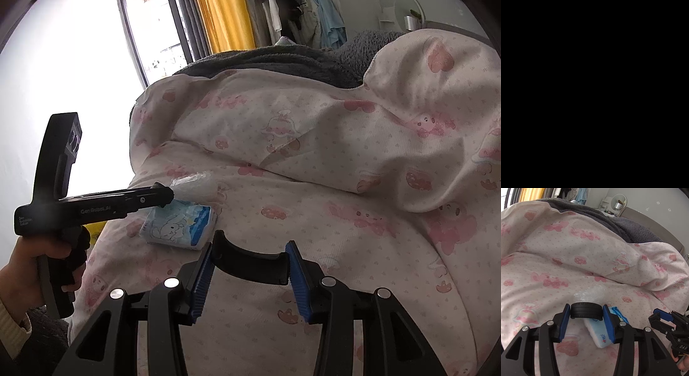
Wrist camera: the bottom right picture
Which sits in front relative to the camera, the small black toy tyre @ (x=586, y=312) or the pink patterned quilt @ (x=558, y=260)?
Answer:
The small black toy tyre is closer to the camera.
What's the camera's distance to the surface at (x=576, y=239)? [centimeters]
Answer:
About 19.2cm.
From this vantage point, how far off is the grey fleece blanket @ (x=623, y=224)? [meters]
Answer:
0.302m from the camera.
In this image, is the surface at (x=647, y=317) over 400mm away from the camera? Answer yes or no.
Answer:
No.
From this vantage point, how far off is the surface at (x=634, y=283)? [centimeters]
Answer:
Estimated at 25.9cm.
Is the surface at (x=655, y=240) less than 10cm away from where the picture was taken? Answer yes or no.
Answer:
No.
